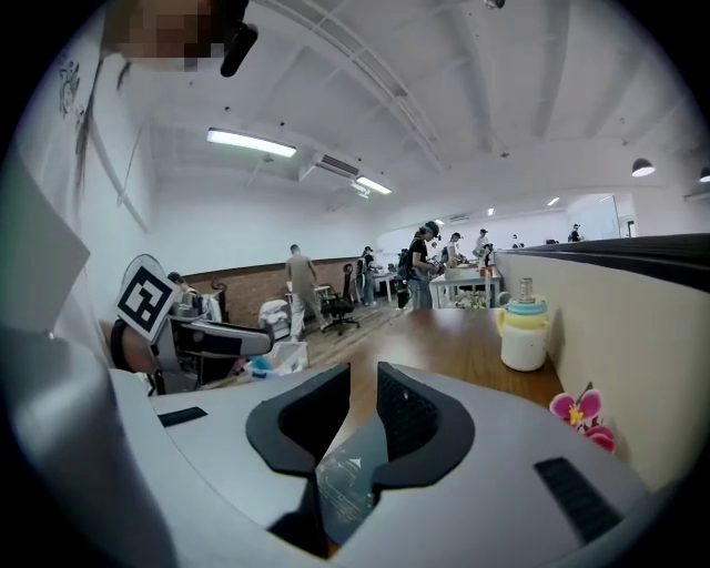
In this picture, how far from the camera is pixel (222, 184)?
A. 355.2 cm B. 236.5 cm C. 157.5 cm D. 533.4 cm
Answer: B.
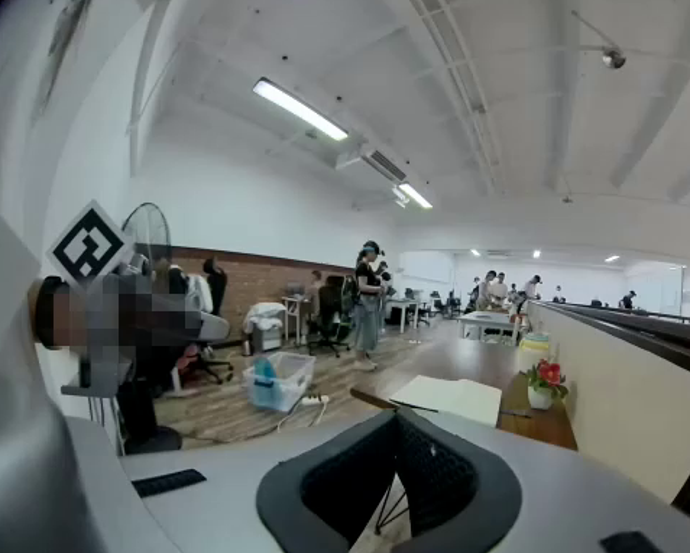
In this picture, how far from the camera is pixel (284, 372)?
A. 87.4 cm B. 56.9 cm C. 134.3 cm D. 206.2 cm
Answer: D.
